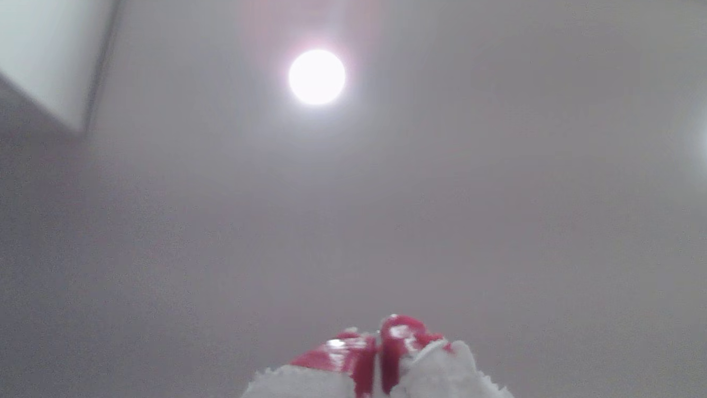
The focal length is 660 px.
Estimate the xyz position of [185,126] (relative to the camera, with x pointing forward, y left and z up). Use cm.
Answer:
(90.0, 23.7, 10.4)

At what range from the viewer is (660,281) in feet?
2.854

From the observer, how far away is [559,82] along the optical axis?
920 mm

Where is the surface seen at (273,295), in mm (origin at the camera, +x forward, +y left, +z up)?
(860, 106, -128)

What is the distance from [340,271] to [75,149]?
1.406 ft

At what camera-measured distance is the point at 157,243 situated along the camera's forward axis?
0.870 metres

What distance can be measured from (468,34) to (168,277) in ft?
1.819

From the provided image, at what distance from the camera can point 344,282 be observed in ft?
2.834

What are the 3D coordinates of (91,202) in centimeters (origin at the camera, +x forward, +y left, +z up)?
(87.9, 37.5, -0.6)

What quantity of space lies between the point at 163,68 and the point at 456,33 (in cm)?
43.4

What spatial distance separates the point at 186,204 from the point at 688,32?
0.866 m

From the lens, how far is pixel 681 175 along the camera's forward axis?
0.900 meters

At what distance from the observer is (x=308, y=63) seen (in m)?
0.916

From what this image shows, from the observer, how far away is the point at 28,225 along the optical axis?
87.1 cm

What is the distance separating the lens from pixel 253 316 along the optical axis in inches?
33.63

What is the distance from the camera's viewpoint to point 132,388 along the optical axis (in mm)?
833

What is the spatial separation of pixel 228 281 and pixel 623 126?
621 mm

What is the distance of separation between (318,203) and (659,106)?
556 mm
